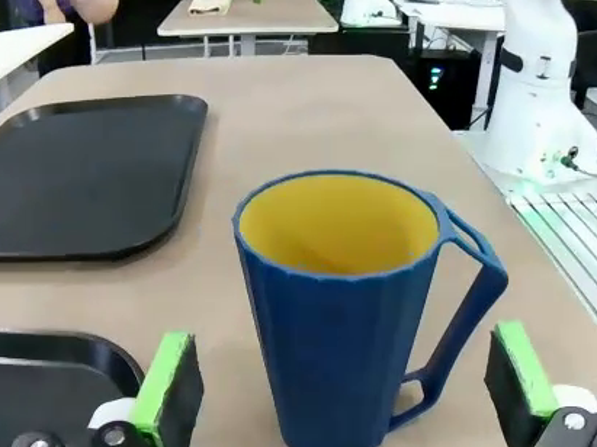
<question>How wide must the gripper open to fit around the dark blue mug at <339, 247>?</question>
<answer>10.1 centimeters</answer>
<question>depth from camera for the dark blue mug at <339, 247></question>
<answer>23.9 centimeters</answer>
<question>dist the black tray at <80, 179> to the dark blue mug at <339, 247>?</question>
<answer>33.3 centimeters</answer>
